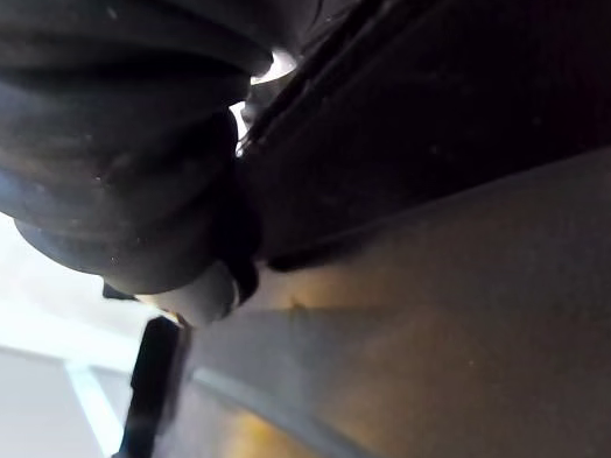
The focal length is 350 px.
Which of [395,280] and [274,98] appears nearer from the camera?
[395,280]

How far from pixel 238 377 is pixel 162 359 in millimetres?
63

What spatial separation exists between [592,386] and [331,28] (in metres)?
0.065

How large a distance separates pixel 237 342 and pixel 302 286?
0.038 meters

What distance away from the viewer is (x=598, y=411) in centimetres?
3.5

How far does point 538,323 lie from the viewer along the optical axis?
0.041m

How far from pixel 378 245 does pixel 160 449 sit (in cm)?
13.4

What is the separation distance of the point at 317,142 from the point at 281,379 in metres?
0.054

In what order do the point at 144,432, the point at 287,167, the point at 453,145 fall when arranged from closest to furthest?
the point at 453,145 → the point at 287,167 → the point at 144,432

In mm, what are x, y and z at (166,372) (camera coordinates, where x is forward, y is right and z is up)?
(142, -59, -61)

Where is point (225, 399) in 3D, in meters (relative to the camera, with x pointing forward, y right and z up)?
(0.100, -0.023, -0.050)

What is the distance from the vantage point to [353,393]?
0.201 feet

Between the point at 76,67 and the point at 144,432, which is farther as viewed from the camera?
the point at 144,432

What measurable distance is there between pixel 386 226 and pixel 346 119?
23mm

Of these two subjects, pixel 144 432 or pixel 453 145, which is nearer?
pixel 453 145

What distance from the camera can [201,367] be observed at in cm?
12.0

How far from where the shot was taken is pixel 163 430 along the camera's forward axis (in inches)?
5.40

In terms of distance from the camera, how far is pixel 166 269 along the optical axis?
6.6 centimetres

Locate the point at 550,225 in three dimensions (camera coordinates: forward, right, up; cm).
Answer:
(4.3, 2.8, 0.0)

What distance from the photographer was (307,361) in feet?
0.241

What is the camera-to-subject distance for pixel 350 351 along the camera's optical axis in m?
0.065

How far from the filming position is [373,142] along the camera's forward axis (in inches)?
2.59

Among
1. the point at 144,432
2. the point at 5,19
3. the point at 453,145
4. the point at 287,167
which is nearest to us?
the point at 5,19
